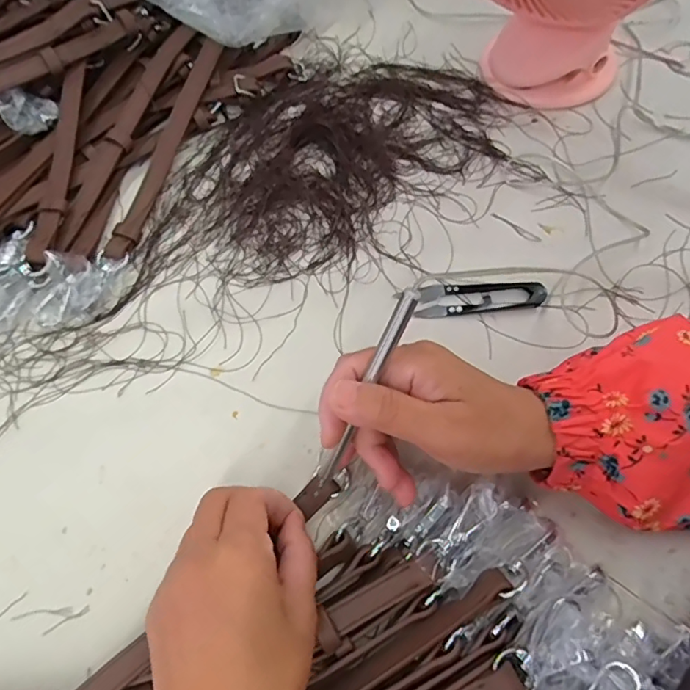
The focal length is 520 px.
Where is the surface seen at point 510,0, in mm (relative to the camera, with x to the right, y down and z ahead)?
(126, -263, 398)

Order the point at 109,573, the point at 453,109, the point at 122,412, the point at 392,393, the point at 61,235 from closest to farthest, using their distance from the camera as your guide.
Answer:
the point at 392,393 < the point at 109,573 < the point at 122,412 < the point at 61,235 < the point at 453,109

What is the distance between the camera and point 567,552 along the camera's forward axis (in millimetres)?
301

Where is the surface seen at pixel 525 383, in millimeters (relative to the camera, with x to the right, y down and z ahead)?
(104, 22, 302)

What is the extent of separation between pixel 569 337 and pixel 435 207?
0.14m

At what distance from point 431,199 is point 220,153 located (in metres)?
0.17

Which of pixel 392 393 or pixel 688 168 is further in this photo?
pixel 688 168

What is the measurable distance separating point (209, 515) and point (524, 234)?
0.29 meters

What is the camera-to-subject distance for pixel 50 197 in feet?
1.25

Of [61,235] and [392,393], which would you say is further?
[61,235]

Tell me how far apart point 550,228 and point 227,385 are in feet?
0.86

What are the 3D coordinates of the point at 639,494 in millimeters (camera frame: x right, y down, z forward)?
(148, 75, 262)

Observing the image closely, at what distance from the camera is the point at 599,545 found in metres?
0.31

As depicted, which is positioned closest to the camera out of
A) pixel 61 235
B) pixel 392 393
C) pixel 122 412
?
pixel 392 393

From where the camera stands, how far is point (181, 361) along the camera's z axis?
355mm

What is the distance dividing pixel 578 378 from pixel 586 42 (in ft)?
0.92

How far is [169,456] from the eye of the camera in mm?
330

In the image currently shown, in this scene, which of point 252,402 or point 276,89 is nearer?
point 252,402

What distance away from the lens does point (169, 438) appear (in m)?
0.34

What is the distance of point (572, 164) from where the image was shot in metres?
0.41

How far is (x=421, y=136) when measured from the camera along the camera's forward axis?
422mm

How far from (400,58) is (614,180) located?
0.670 feet

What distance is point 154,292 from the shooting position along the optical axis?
0.37 metres
